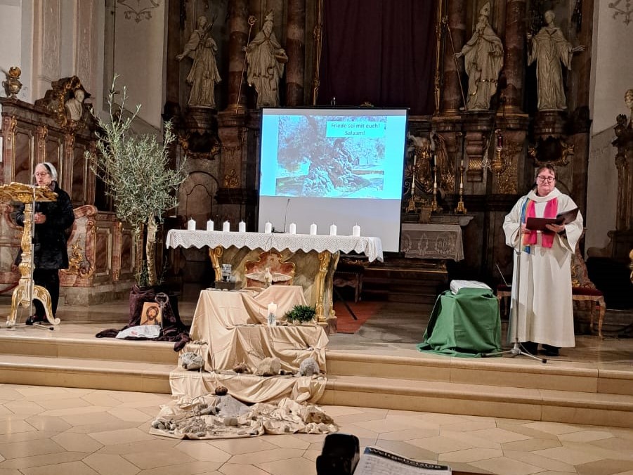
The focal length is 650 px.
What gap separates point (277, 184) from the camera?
9.14m

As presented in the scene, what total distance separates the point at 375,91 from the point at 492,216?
306 cm

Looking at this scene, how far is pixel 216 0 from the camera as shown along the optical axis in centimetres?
1247

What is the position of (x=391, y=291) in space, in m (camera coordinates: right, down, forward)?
(1.17, 0.84, 10.09)

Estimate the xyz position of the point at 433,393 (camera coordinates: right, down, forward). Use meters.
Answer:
(0.93, 1.23, 5.13)

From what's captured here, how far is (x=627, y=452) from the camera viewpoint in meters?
4.28

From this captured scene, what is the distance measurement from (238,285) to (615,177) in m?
6.59

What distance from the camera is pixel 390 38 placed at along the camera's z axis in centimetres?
1169

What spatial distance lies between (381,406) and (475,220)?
6544mm

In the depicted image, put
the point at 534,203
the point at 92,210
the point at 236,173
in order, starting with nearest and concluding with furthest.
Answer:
1. the point at 534,203
2. the point at 92,210
3. the point at 236,173

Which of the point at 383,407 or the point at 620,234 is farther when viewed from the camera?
the point at 620,234

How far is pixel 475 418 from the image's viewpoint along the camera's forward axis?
5.02 meters

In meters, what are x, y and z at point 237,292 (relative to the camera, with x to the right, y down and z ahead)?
(-0.70, 0.49, 5.74)

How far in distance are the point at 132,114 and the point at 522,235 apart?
8008 millimetres

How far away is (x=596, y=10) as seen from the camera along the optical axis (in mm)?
10406

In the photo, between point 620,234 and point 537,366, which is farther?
point 620,234

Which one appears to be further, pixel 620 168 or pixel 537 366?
pixel 620 168

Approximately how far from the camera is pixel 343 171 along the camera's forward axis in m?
9.02

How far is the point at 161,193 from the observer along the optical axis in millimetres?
6527

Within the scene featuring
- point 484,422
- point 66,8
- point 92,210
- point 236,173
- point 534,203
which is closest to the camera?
point 484,422

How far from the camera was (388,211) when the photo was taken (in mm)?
8438

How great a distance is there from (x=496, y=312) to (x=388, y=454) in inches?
159

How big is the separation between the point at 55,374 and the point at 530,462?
12.7ft
